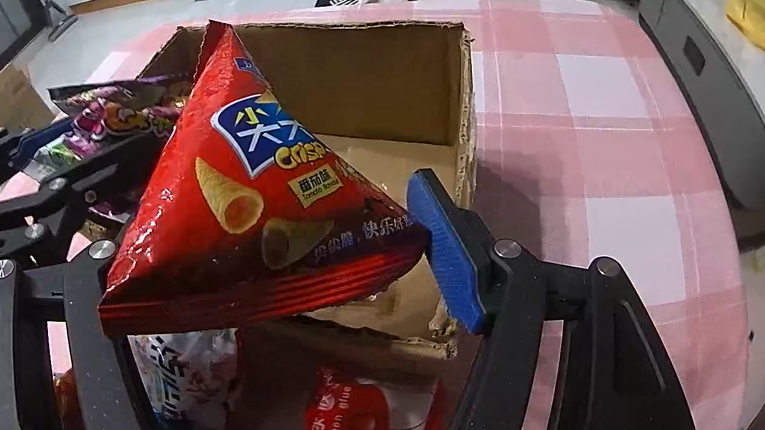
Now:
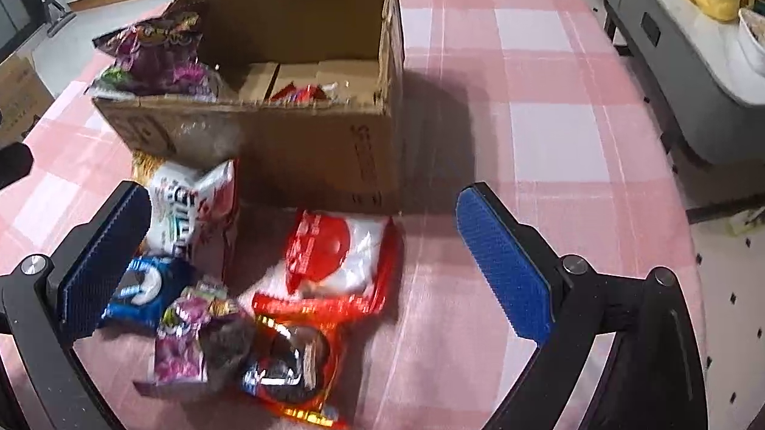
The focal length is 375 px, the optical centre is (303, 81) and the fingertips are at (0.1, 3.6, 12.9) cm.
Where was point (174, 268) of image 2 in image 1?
[170, 423]
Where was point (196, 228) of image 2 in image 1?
[188, 398]
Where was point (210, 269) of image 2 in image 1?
[212, 424]
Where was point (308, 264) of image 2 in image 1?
out of view
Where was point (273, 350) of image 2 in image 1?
out of view
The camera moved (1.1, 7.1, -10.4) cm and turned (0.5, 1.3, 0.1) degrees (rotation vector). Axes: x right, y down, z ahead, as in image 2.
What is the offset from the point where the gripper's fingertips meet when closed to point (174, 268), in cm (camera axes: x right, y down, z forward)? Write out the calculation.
In image 1: (170, 423)
Lens distortion: too large to triangulate
Depth by eye ~ 24.3 cm
Right of the camera ~ -9.6 cm
Down from the camera ~ 14.0 cm
Offset = (right, down, depth) - fingertips = (-9.6, 14.0, 24.3) - (0.1, 3.6, 12.9) = (-9.7, 10.4, 11.4) cm
Between the fingers? no
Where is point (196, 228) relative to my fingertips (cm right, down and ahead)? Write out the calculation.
In image 1: (188, 398)
Lens distortion: too large to triangulate
Depth by eye ~ 24.0 cm
Right of the camera ~ -7.5 cm
Down from the camera ~ 10.3 cm
Offset = (right, down, depth) - fingertips = (-7.5, 10.3, 24.0) - (0.1, 3.6, 12.9) = (-7.6, 6.7, 11.1) cm
Between the fingers? no
